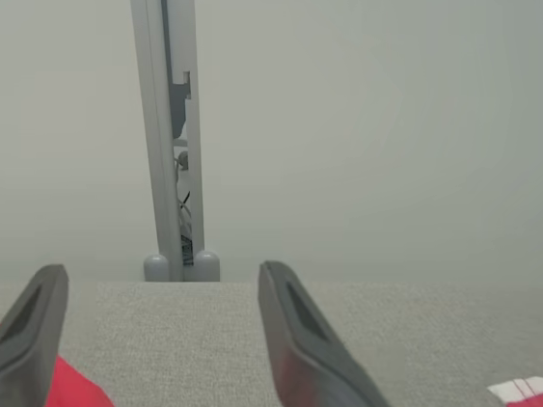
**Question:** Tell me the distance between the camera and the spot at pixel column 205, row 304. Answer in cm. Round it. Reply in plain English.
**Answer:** The depth is 39 cm.

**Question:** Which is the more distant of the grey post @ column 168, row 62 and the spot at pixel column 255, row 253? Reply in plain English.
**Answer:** That would be the spot at pixel column 255, row 253.

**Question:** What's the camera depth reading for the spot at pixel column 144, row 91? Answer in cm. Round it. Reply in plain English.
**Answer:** Close to 61 cm.

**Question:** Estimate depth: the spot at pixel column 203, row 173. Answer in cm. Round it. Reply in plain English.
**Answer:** Depth: 66 cm.

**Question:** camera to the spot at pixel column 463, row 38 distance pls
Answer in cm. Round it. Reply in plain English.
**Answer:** Approximately 61 cm.

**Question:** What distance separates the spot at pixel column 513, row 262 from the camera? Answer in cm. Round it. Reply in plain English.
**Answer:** Approximately 74 cm.

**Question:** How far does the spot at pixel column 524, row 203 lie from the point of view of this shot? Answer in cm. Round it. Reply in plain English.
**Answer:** 70 cm.

